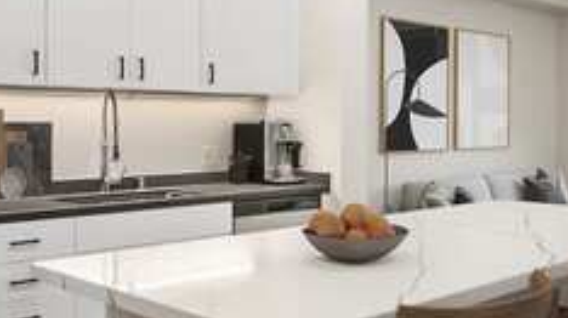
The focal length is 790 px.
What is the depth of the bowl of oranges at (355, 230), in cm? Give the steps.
Opposite edges: (302, 231), (408, 231)
True span ≈ 28.6 cm
Apparent span = 408 − 302 = 106 px
Depth = focal length × true span ÷ apparent span = 790 × 28.6 ÷ 106 = 213.2 cm
